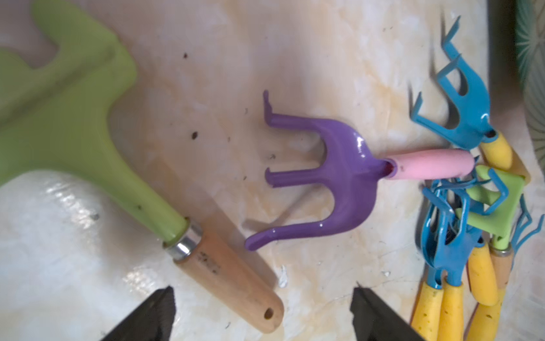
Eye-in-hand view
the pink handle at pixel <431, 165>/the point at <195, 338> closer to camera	The point at <195, 338>.
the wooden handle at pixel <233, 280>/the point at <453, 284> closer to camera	The wooden handle at pixel <233, 280>.
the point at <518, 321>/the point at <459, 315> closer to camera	The point at <459, 315>.
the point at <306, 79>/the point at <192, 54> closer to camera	The point at <192, 54>.
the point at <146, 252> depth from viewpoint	11 cm.
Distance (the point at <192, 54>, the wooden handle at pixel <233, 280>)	11 cm.
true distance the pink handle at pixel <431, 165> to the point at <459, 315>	19 cm.
